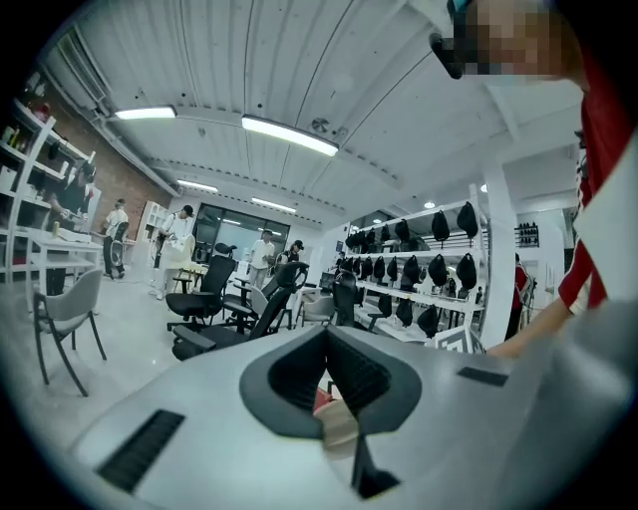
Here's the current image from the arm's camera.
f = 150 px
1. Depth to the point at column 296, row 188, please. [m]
Approximately 3.48 m.
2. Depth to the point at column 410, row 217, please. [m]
Approximately 1.50 m.
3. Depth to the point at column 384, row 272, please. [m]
Approximately 1.71 m.
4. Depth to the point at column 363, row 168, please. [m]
Approximately 2.11 m.
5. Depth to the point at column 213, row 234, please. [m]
Approximately 4.34 m.
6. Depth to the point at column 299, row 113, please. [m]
Approximately 1.47 m.
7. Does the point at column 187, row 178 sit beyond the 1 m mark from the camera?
Yes.
